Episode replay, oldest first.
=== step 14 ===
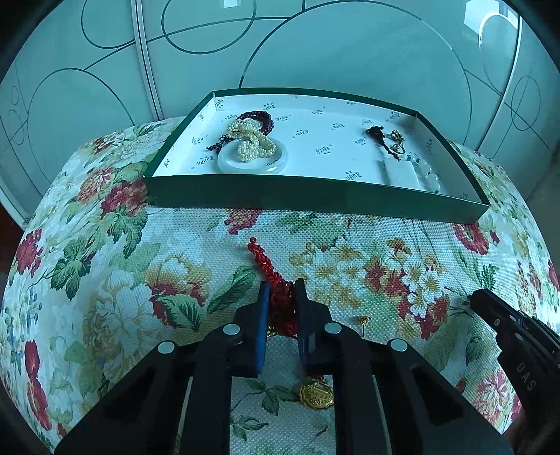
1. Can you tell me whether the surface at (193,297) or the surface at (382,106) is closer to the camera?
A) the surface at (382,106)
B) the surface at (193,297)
B
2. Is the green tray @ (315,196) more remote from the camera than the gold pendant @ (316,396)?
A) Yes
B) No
A
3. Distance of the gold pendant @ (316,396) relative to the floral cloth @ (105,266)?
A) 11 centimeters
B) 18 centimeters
B
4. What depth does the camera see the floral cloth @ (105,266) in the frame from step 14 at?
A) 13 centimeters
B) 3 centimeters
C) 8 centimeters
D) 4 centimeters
A
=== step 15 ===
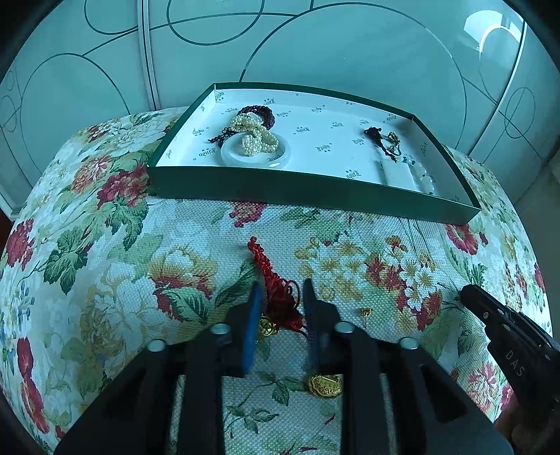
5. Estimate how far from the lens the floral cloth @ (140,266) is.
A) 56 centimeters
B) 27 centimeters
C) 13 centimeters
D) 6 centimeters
C
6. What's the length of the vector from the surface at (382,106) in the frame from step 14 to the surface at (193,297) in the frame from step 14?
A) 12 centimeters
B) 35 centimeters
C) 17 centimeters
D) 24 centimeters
B
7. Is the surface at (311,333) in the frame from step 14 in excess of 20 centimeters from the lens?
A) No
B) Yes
A
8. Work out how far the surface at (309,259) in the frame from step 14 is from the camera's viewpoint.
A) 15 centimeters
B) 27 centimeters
A
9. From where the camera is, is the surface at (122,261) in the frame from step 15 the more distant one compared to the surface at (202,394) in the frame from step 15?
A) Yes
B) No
A
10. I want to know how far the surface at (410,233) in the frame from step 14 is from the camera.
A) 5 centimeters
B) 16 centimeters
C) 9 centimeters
B
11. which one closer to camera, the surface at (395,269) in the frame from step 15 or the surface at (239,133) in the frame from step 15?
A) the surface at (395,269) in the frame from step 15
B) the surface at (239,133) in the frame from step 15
A
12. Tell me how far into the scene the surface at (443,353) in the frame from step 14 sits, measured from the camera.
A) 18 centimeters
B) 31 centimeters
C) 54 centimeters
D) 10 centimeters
D
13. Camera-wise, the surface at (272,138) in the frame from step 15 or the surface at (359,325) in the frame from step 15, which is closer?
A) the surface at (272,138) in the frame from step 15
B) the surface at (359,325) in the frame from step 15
B
